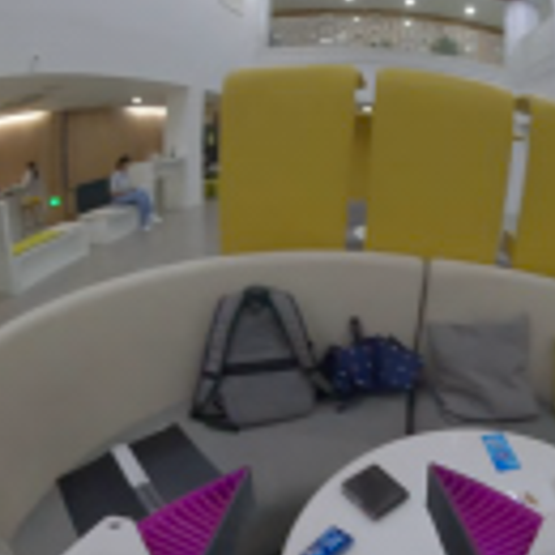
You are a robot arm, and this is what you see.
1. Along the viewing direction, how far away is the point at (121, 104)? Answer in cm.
687.1 centimetres.
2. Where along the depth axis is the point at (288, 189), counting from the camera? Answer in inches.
Looks like 58.8 inches.
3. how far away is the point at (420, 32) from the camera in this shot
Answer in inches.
The point at (420, 32) sits about 253.8 inches away.
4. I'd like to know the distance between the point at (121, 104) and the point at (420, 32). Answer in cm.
approx 650.9 centimetres
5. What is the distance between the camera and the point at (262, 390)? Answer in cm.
Around 123.0 centimetres.
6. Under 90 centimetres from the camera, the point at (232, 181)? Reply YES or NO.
NO
